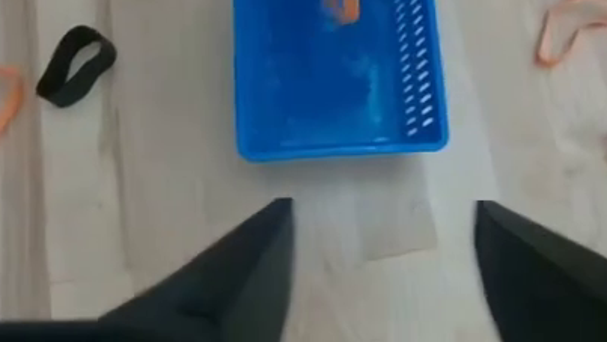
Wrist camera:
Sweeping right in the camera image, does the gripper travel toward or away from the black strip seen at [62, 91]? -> away from
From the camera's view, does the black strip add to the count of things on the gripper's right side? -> no
